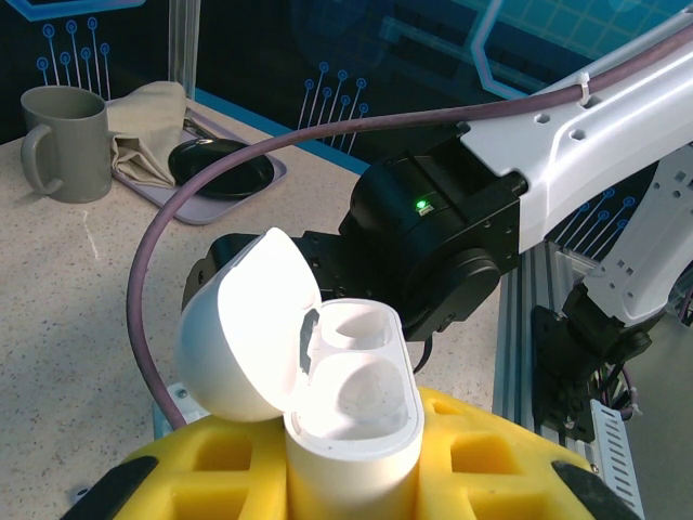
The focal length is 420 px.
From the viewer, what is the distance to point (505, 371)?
526mm

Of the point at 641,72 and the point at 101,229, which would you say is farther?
the point at 101,229

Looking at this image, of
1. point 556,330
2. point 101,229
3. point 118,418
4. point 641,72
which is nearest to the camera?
point 641,72

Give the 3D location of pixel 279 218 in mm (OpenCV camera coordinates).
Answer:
(-96, -59, 609)

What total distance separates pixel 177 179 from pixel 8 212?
193mm

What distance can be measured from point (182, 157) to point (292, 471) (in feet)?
2.021

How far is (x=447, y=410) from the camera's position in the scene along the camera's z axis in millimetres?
80

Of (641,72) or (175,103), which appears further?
(175,103)

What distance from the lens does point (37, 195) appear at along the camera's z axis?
50.6 cm

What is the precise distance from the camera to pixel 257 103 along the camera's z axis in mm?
828

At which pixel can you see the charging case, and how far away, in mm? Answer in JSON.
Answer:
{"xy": [357, 418], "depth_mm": 69}

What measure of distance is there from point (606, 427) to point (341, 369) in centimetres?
55.5

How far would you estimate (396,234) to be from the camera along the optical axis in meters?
0.197

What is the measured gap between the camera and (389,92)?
0.734m

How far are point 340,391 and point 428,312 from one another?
12.8 cm

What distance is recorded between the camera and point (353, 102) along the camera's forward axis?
0.765 m

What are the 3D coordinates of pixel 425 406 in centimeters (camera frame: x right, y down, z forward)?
(1.5, 2.8, 8.0)

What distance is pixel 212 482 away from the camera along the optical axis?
0.201 feet
